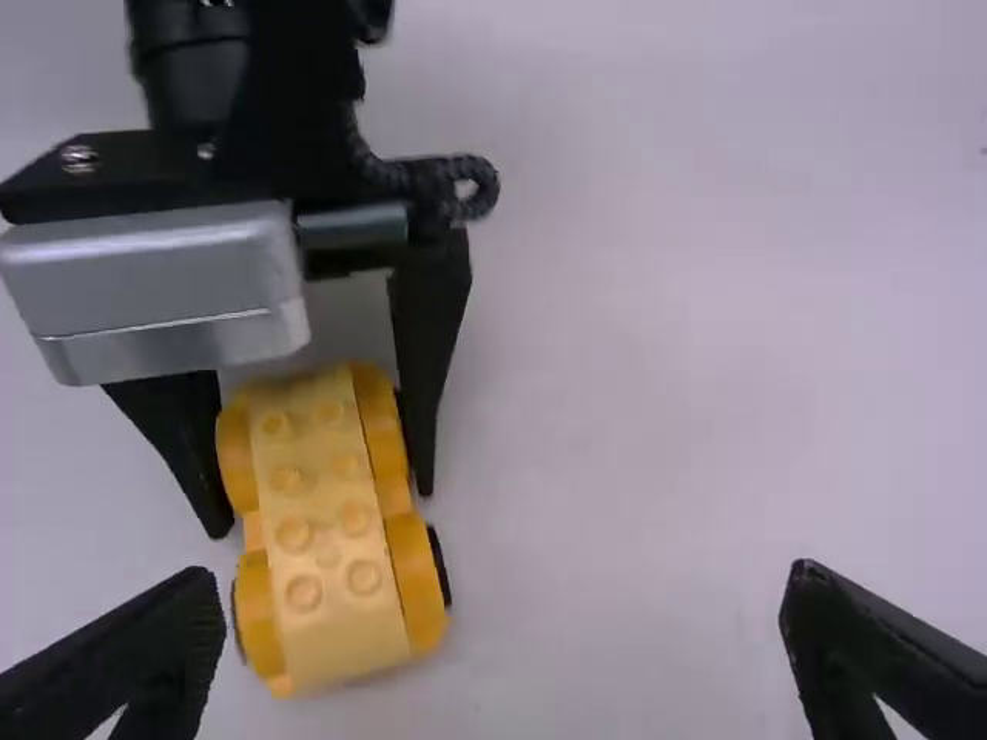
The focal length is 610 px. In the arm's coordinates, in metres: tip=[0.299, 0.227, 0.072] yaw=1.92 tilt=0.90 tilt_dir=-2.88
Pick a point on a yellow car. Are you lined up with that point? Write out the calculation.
Yellow car: at (320, 524)
Spot straight below the gripper: (465, 630)
Offset right in the image ≈ -0.042 m
Offset up in the image ≈ 0.025 m
Image right, in the arm's axes = (cos(yaw), sin(yaw)) = (cos(1.92), sin(1.92)) = (-0.342, 0.940)
Image up, in the arm's axes = (-sin(yaw), cos(yaw)) = (-0.940, -0.342)
Move = offset right × image right + offset up × image up = -0.042 × (-0.342, 0.940) + 0.025 × (-0.940, -0.342) = (-0.009, -0.048) m
Goal = tip + move = (0.299, 0.227) + (-0.009, -0.048) = (0.290, 0.179) m
Length of the move = √((-0.009)² + (-0.048)²) = 0.049 m
Lined up (within 0.02 m)? 0.049 ≥ 0.02, so no
